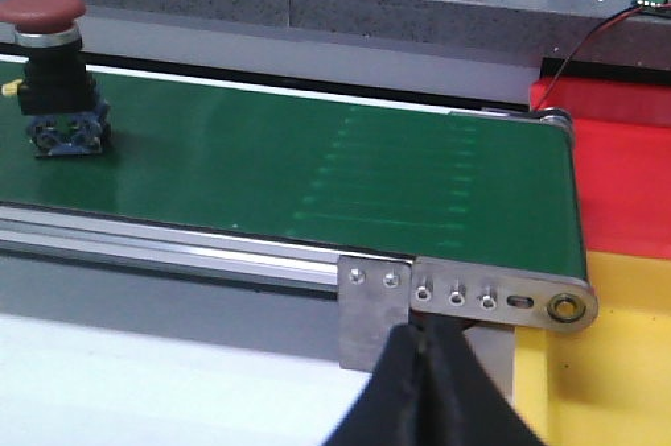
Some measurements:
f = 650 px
Tell me the sideways distance I'd have to cover to line up with the green conveyor belt. Use mm. Format: JSON Use signs: + is right. -> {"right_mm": -121}
Estimate the distance between the fingertips and the red button. Use mm. Format: JSON -> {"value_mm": 288}
Distance from the jaw tips to the green conveyor belt along the approach axis, in mm? Format: JSON -> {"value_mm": 234}
